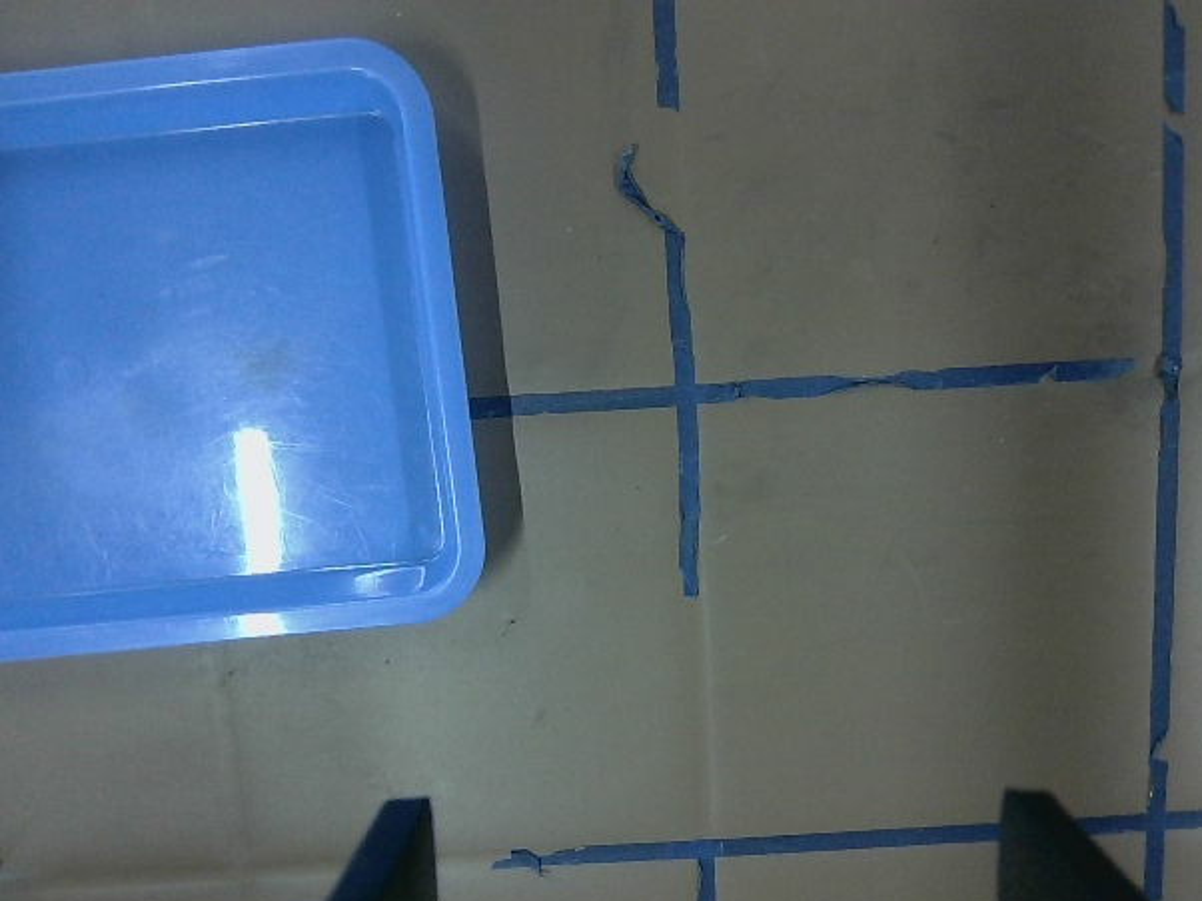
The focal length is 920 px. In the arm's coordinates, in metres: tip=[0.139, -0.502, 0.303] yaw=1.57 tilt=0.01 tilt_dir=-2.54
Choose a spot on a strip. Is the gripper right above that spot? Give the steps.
Strip: pixel (667, 50)
Going straight down, the gripper lands at: (672, 543)
Offset right in the image ≈ 0.001 m
Offset up in the image ≈ 0.234 m
Image right, in the arm's axes = (cos(yaw), sin(yaw)) = (cos(1.57), sin(1.57)) = (0.001, 1.000)
Image up, in the arm's axes = (-sin(yaw), cos(yaw)) = (-1.000, 0.001)
Move = offset right × image right + offset up × image up = 0.001 × (0.001, 1.000) + 0.234 × (-1.000, 0.001) = (-0.234, 0.001) m
New position = tip + move = (0.139, -0.502) + (-0.234, 0.001) = (-0.095, -0.501) m
Distance to move = √((-0.234)² + 0.001²) = 0.234 m
Lined up (within 0.02 m)? 0.234 ≥ 0.02, so no
